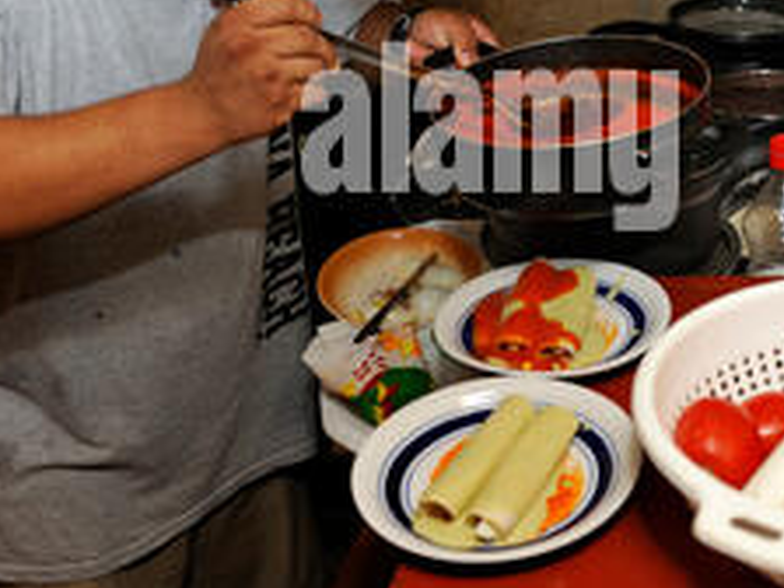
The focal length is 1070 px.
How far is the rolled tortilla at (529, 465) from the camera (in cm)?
105.6
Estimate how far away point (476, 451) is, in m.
1.073
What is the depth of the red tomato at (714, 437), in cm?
86.1
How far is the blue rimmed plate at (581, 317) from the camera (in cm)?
141.3
